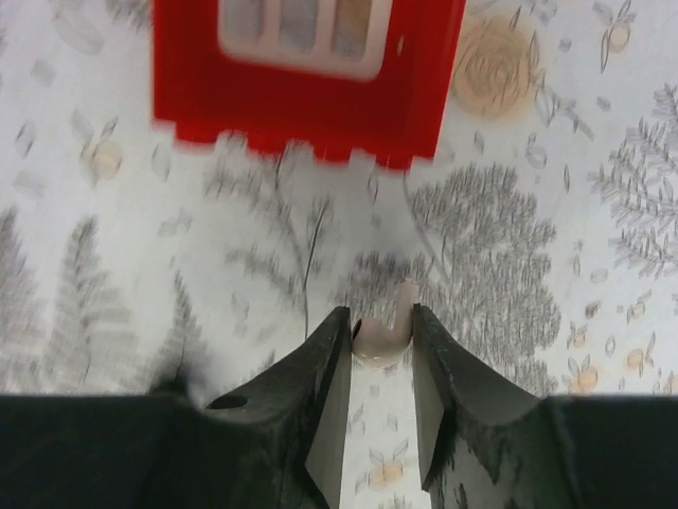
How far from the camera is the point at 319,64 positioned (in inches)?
5.05

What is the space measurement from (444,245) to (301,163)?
0.186ft

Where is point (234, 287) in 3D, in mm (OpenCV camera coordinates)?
(-34, 11, 154)

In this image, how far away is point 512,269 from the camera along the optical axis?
0.545 ft

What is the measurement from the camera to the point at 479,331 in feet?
0.574

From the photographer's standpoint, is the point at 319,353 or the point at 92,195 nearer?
the point at 319,353

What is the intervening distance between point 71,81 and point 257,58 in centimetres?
4.8

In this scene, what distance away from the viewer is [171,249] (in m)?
0.147

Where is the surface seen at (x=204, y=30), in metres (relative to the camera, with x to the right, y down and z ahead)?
(-0.033, -0.056, 0.119)

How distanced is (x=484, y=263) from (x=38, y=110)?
14.2 cm

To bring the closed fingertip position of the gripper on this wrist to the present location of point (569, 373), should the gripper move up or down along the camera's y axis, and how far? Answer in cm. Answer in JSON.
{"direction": "down", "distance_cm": 3.2}

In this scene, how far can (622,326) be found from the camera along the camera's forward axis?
0.184 meters

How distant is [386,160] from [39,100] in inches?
3.61

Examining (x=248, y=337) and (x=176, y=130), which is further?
(x=248, y=337)

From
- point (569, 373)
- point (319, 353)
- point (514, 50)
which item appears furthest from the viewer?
point (569, 373)

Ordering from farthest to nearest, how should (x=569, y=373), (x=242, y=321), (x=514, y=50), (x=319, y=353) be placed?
(x=569, y=373)
(x=242, y=321)
(x=514, y=50)
(x=319, y=353)

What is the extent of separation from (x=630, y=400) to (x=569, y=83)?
0.454 ft

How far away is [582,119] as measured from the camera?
5.76 inches

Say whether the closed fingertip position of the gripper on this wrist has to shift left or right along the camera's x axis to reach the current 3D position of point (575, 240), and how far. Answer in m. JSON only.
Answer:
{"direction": "right", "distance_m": 0.075}

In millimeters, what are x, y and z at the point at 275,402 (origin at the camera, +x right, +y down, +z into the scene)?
(-10, 24, 75)

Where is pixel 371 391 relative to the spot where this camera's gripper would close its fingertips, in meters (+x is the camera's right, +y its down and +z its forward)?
(-0.001, 0.034, 0.031)

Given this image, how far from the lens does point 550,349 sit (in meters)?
0.184

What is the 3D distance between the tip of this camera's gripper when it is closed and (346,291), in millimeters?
18

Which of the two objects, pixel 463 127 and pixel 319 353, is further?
pixel 463 127

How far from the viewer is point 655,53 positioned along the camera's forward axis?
140mm

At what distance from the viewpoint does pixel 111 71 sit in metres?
0.126

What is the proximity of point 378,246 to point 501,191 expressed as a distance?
4.6 cm
